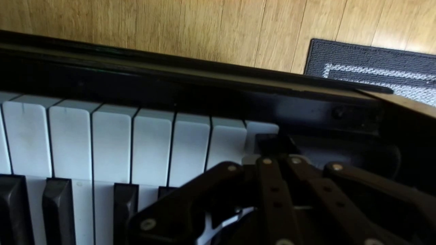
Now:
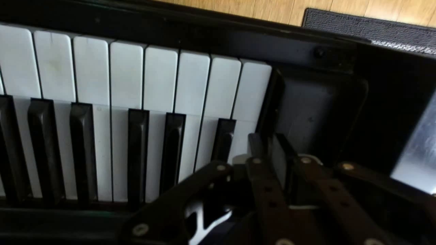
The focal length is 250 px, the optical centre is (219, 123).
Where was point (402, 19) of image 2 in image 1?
[411, 48]
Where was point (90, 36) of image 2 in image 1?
[70, 103]
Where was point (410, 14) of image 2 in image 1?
[418, 43]
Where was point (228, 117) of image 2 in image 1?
hidden
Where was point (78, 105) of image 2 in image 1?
[54, 181]
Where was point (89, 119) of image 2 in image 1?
[67, 196]
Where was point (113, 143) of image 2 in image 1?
[96, 220]
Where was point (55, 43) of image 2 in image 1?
[27, 114]
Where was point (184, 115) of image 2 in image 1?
hidden
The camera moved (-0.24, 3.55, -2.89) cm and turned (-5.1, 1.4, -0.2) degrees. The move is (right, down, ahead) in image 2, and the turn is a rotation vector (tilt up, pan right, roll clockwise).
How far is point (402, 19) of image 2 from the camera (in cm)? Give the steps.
Match in image 1: (411, 48)
Lens distortion: small
With the camera's turn undone = (411, 48) rotated by (5.1, -1.4, 0.2) degrees = (407, 25)
Disparity in y = 25 − 19 = 6 px, too small to triangulate
Depth by eye ≈ 96.8 cm
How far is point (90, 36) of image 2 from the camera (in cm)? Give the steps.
Match in image 1: (70, 103)
Lens distortion: small
With the camera's turn undone = (70, 103) rotated by (5.1, -1.4, 0.2) degrees = (60, 79)
Disparity in y = 79 − 36 = 43 px
Pixels from centre = 79 − 123 = -44 px
Depth = (focal length × move down − pixels from centre × move ahead) / disparity = (250 × 3.55 − (-44) × (-2.89)) / 43 = (887.5 − 127.16) / 43 = 760.34 / 43 = 17.7 cm
